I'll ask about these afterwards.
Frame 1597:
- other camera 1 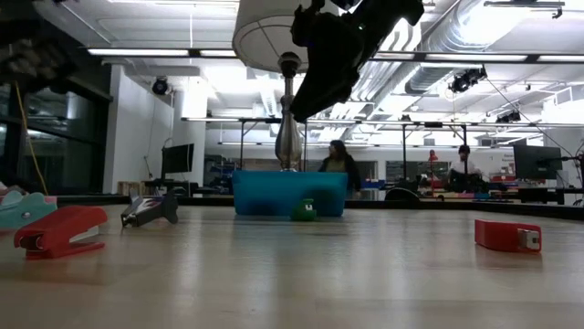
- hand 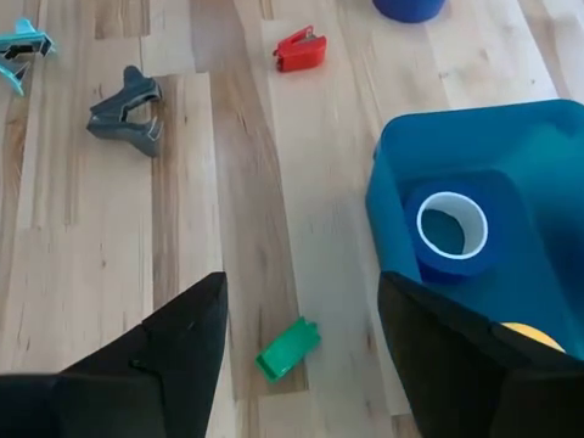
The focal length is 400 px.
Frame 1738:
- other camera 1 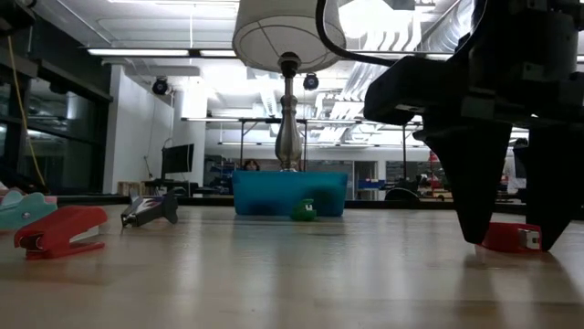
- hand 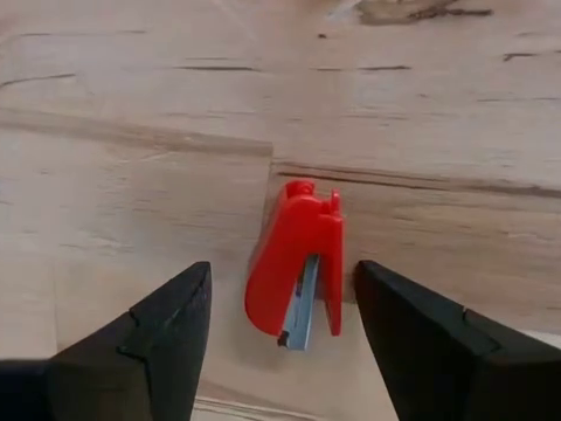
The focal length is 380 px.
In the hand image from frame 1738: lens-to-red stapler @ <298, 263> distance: 10.0cm.
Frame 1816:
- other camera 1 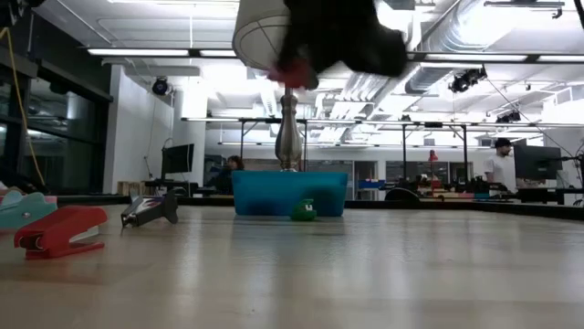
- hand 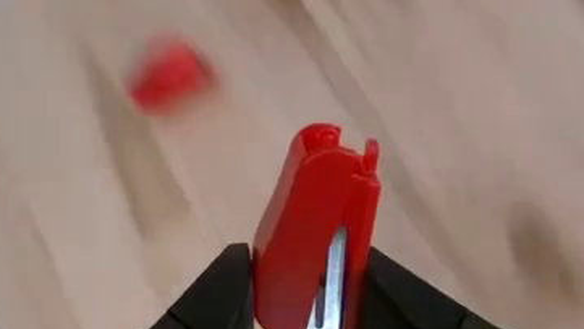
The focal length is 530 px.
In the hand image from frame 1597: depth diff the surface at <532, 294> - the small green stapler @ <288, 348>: 3.6cm.
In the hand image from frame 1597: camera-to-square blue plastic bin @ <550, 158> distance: 25.6cm.
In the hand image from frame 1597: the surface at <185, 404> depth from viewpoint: 7.0cm.
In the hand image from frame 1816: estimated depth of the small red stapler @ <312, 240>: 9.4cm.
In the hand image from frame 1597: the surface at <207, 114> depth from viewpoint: 28.6cm.
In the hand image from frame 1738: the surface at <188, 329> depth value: 8.0cm.
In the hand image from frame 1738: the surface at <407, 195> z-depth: 10.5cm.
